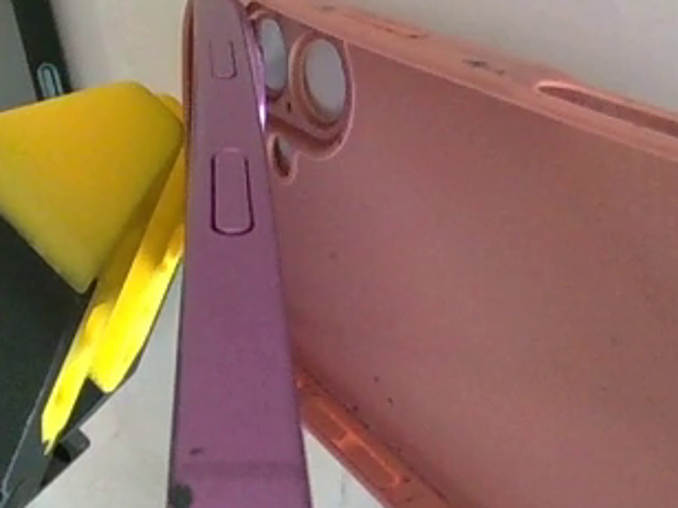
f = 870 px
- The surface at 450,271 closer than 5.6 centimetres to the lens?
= No.
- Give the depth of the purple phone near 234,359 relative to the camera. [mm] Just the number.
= 73
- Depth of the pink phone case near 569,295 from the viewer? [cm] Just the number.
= 11.6
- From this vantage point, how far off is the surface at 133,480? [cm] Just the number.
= 26.5
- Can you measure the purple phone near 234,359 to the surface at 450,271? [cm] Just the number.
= 6.6
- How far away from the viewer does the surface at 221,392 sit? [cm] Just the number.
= 7.0
